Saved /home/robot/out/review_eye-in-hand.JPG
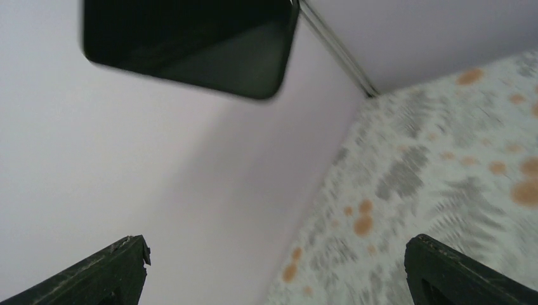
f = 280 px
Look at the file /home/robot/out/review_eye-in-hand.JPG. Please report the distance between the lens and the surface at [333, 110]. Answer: 0.721 m
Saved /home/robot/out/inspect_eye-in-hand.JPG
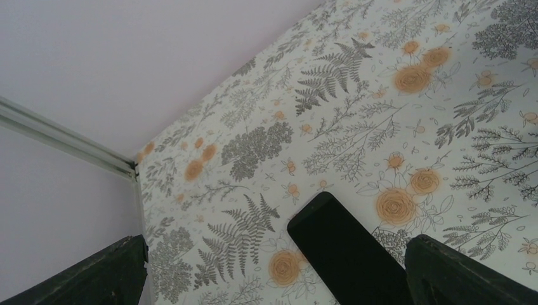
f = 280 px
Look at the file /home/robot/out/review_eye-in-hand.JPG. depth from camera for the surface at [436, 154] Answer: 0.483 m
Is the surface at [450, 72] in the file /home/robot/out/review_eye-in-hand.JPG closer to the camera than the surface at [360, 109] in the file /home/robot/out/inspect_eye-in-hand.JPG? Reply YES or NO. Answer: NO
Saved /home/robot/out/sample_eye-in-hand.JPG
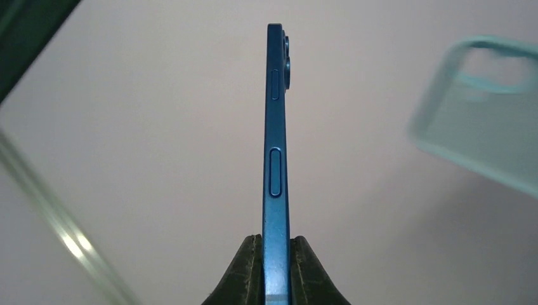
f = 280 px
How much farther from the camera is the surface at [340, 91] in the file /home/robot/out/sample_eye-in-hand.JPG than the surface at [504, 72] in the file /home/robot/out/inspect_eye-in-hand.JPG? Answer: 0.147 m
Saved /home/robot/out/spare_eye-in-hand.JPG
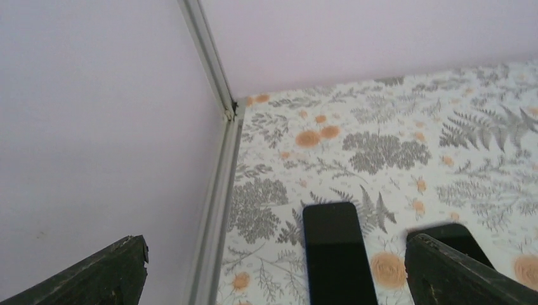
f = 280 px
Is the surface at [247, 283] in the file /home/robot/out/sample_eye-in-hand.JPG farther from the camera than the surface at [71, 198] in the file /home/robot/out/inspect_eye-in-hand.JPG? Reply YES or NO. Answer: NO
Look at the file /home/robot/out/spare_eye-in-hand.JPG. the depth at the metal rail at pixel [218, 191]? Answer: 0.452 m
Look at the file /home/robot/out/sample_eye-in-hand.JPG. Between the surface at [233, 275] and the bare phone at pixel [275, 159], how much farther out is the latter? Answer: 0.031 m
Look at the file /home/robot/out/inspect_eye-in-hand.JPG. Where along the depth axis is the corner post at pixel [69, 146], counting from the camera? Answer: 0.508 m
